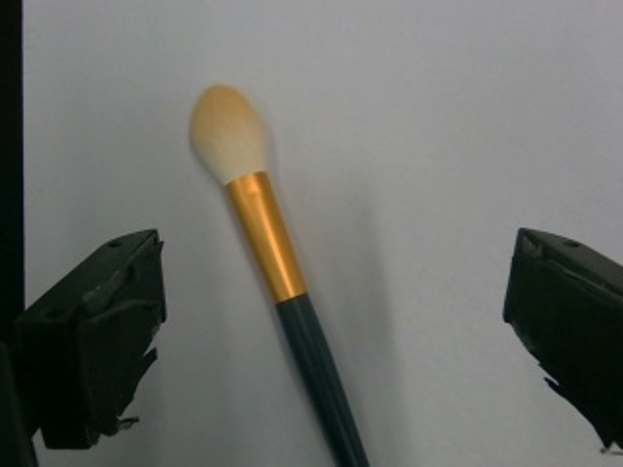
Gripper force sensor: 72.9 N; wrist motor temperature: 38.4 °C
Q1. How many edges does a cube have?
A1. Twelve

Q2. Depth of pixel (28, 162) from the viewer? Tell me briefly.
A2. About 15.7cm.

Q3. Please tell me the depth of the brush @ (273, 263) as seen from the camera. Tell me briefly.
A3. 14.8cm from the camera.

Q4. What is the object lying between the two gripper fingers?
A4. A makeup brush

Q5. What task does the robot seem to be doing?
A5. Reaching to pick something up

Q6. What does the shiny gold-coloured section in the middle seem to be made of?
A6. It seems to be made of metal.

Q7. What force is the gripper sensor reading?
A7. 72.9 N

Q8. Find the depth of pixel (583, 139). Tell me briefly.
A8. Roughly 17.3cm from the viewpoint.

Q9. Which object lies further away from the lens, pixel (575, 285) or pixel (489, 275)? Tell me briefly.
A9. Pixel (489, 275), by depth.

